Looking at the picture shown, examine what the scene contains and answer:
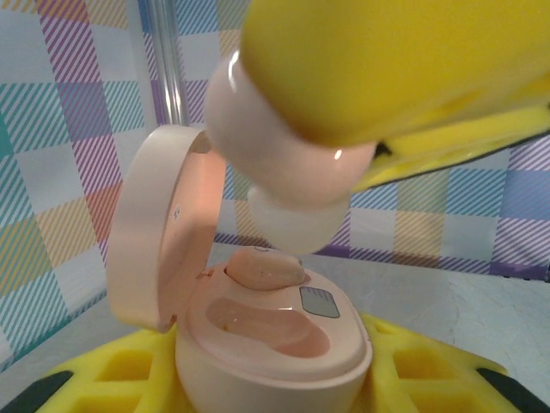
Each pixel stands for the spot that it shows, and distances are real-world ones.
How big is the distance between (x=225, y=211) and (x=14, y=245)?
1.403ft

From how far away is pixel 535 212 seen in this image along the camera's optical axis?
1.907 feet

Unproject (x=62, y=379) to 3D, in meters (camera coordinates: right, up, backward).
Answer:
(-0.036, -0.030, -0.057)

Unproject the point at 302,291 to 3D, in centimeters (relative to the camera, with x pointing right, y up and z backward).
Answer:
(0.8, -1.9, -7.8)

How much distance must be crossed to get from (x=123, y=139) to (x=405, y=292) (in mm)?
563

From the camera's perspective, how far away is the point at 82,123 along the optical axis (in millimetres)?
544

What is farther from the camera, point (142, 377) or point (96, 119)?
point (96, 119)

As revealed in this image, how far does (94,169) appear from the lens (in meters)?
0.57

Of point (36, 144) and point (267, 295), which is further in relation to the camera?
point (36, 144)

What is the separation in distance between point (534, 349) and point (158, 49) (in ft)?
2.58

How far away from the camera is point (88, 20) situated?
540mm

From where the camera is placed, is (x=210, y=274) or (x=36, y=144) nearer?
(x=210, y=274)

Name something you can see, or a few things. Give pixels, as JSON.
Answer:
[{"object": "pink oval charging case", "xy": [275, 344]}]

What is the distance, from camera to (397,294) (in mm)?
531

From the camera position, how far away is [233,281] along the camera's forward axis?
0.08m

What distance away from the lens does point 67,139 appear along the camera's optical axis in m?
0.52

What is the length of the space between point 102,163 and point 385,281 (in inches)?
20.79

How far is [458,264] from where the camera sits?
2.148ft
